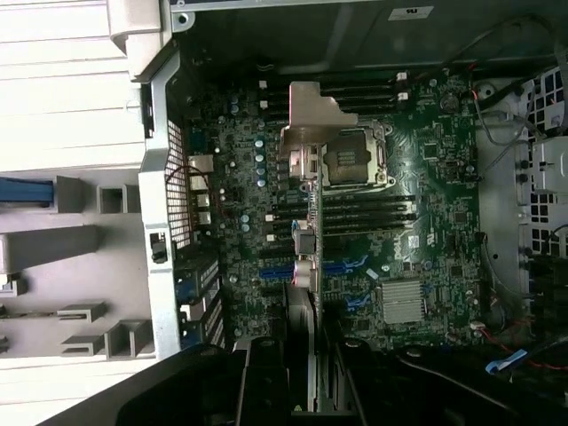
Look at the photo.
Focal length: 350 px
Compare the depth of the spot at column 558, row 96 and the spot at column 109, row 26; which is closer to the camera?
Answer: The spot at column 109, row 26, it seems.
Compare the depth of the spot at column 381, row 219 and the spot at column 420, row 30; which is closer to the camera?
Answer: The spot at column 420, row 30, it seems.
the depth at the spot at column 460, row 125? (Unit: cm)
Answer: Maybe 37 cm.
